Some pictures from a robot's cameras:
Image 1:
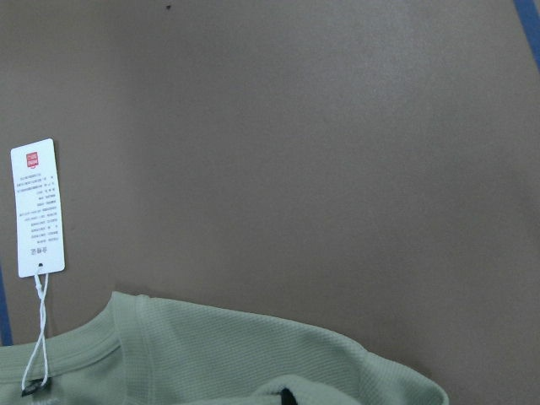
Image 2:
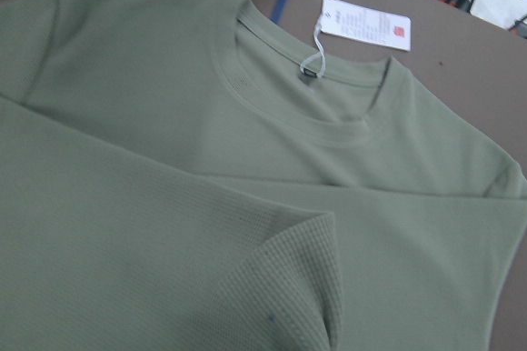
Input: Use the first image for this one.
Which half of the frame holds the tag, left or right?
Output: left
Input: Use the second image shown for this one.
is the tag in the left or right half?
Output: right
